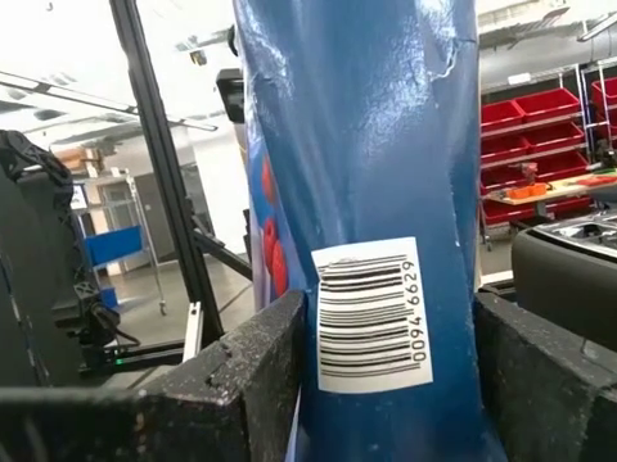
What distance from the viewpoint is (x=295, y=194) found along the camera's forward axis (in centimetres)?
9.8

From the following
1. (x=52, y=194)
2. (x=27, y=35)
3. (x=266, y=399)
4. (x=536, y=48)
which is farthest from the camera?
(x=536, y=48)

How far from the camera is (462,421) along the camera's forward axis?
0.275 feet

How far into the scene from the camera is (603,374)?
5.7cm

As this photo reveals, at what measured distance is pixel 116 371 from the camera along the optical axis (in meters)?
0.83

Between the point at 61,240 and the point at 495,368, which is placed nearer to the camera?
the point at 495,368

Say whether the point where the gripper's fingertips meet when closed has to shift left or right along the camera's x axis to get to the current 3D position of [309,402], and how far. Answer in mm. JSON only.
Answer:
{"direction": "left", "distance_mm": 19}

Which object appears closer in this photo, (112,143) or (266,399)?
(266,399)

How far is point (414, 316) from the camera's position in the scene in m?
0.09

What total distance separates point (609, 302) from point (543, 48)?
4.79m

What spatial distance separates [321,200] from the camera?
0.310ft

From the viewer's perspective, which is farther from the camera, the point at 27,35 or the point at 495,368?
the point at 27,35

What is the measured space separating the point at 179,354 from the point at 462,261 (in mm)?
792

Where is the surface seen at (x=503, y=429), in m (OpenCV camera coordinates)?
(0.040, 0.041, 0.081)

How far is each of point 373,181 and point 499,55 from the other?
481.3 cm

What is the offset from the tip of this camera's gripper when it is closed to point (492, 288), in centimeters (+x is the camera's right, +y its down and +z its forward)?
(32.0, 8.6, 62.4)

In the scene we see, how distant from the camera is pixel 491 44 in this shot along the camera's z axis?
4034 millimetres

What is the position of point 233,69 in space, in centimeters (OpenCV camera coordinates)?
(-6.9, -15.1, 39.4)

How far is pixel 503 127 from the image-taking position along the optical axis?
343.7 cm

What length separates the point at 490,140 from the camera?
137.17 inches

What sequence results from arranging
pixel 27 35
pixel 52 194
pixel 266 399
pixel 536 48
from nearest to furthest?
pixel 266 399 < pixel 52 194 < pixel 27 35 < pixel 536 48

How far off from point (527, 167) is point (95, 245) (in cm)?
352.2

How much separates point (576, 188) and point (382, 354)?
3.13 meters

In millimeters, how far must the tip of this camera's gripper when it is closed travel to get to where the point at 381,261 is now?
23

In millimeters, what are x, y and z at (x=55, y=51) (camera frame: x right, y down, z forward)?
(-2087, -1491, 3601)

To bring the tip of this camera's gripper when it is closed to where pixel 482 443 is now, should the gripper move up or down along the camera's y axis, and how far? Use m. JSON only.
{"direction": "down", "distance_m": 0.026}

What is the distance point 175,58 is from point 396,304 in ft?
15.34
